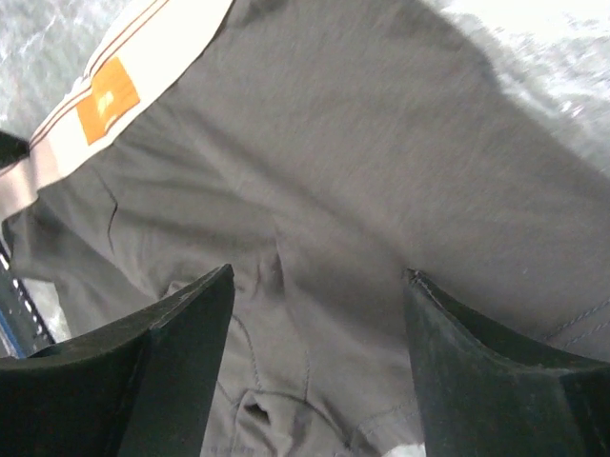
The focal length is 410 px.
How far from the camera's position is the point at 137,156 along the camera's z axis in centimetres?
20.8

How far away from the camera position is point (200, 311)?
117 mm

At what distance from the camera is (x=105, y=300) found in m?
0.261

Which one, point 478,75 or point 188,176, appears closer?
point 478,75

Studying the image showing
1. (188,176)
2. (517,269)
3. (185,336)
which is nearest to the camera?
(185,336)

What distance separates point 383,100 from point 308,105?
1.17 inches

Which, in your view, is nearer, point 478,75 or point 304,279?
point 478,75

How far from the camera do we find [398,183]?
5.48 inches

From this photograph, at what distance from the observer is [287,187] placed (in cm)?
16.4

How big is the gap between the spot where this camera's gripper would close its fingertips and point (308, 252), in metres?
0.018

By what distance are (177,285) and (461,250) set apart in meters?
0.134

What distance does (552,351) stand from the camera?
73 mm

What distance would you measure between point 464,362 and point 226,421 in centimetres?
17.0

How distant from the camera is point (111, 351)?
0.250 feet

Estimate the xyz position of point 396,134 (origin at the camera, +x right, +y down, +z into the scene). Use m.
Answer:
(0.031, -0.031, 0.136)

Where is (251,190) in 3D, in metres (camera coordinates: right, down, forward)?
(-0.022, -0.016, 0.173)

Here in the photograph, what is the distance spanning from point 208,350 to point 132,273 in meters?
0.115

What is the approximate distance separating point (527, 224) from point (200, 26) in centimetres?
14.7

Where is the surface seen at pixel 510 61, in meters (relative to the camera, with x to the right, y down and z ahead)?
(0.059, -0.048, 0.115)

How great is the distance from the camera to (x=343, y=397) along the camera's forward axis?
17.5cm

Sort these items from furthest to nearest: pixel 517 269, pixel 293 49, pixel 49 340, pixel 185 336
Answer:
pixel 49 340 → pixel 293 49 → pixel 517 269 → pixel 185 336

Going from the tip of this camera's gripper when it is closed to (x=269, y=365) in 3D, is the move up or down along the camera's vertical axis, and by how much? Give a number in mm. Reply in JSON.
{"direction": "down", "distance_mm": 45}

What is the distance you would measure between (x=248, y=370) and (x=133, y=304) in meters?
0.088

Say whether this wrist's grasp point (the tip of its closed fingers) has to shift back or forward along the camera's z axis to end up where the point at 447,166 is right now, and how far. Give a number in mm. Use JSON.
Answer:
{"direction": "back", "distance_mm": 20}

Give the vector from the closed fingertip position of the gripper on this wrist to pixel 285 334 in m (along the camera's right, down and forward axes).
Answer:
(-0.012, 0.029, 0.034)

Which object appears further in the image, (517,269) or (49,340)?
(49,340)

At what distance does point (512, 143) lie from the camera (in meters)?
0.118
